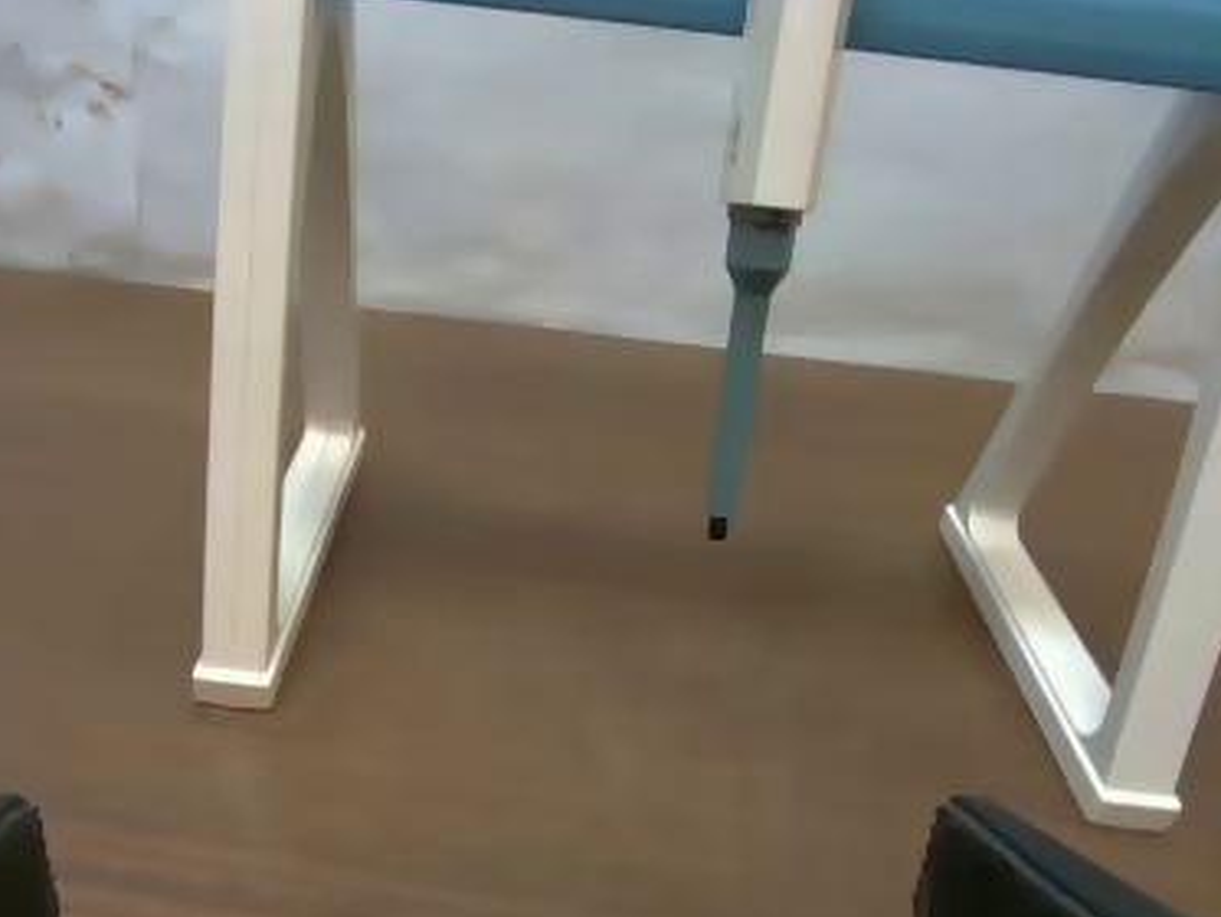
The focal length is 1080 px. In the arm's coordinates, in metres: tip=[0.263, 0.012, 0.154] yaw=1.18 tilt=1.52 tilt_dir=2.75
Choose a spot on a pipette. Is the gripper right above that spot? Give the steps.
Pipette: pixel (767, 181)
Going straight down, the gripper lands: below the image
Error right in the image ≈ 0.063 m
Error up in the image ≈ 0.194 m
Image right, in the arm's axes = (cos(yaw), sin(yaw)) = (cos(1.18), sin(1.18)) = (0.381, 0.925)
Image up, in the arm's axes = (-sin(yaw), cos(yaw)) = (-0.925, 0.381)
Move = error right × image right + error up × image up = 0.063 × (0.381, 0.925) + 0.194 × (-0.925, 0.381) = (-0.155, 0.132) m
Goal = tip + move = (0.263, 0.012) + (-0.155, 0.132) = (0.108, 0.144) m
Length of the move = √((-0.155)² + 0.132²) = 0.204 m
Lined up (within 0.02 m)? 0.204 ≥ 0.02, so no
